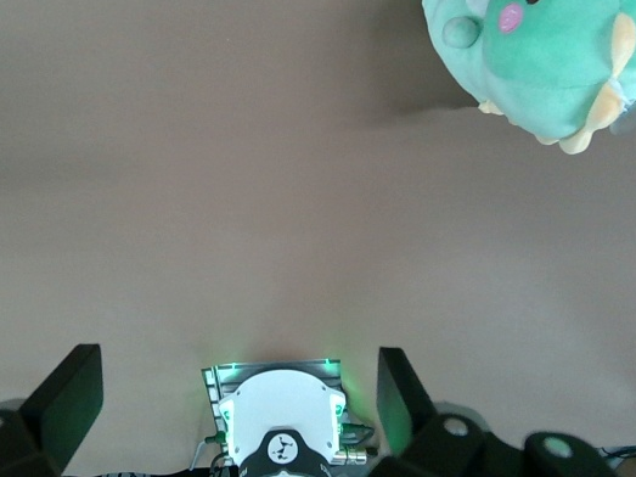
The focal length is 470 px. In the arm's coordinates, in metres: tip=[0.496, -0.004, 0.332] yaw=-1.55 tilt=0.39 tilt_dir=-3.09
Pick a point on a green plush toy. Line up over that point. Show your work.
Green plush toy: at (552, 41)
Where the gripper would land: (255, 79)
Offset right in the image ≈ 0.179 m
Offset up in the image ≈ 0.072 m
Image right, in the arm's axes = (cos(yaw), sin(yaw)) = (cos(-1.55), sin(-1.55)) = (0.021, -1.000)
Image up, in the arm's axes = (-sin(yaw), cos(yaw)) = (1.000, 0.021)
Move = offset right × image right + offset up × image up = 0.179 × (0.021, -1.000) + 0.072 × (1.000, 0.021) = (0.076, -0.177) m
Goal = tip + move = (0.496, -0.004) + (0.076, -0.177) = (0.572, -0.181) m
Length of the move = √(0.076² + (-0.177)²) = 0.193 m
Lined up already (within 0.02 m)? 0.193 ≥ 0.02, so no
